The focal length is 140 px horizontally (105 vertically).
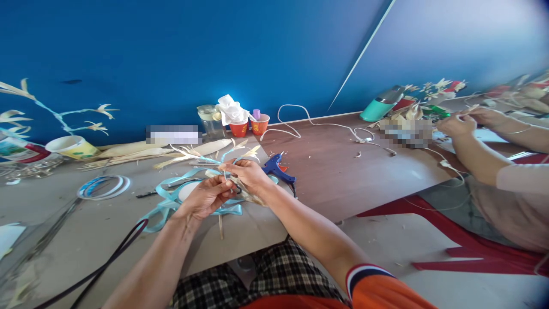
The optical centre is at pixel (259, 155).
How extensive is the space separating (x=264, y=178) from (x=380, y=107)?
695 millimetres

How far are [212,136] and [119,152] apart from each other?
11.00 inches

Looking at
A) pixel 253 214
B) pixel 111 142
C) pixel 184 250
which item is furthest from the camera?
pixel 111 142

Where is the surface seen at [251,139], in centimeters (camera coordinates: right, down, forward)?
(-3.0, -8.1, 53.1)

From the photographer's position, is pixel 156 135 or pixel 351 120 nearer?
pixel 156 135

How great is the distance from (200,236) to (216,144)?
32.4 centimetres

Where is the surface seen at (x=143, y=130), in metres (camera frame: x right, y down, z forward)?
(-0.372, -0.104, 0.437)

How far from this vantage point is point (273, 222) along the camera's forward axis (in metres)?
0.30

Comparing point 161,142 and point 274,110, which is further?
point 274,110

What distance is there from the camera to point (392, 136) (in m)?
0.59

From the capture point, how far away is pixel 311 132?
22.41 inches

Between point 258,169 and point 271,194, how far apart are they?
0.07 m

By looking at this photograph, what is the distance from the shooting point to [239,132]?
509 mm

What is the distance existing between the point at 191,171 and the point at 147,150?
18.7 centimetres

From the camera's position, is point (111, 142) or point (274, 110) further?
point (274, 110)

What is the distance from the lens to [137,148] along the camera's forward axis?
43.4cm

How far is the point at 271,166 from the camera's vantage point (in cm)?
39.5

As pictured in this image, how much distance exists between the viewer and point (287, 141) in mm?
521

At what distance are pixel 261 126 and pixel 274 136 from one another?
78 millimetres

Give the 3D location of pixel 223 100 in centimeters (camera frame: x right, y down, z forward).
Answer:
(-10.3, -21.1, 40.0)

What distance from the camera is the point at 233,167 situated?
0.884ft

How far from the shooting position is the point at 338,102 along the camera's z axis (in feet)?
1.98

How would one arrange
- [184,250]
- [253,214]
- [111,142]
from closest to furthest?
[184,250] < [253,214] < [111,142]
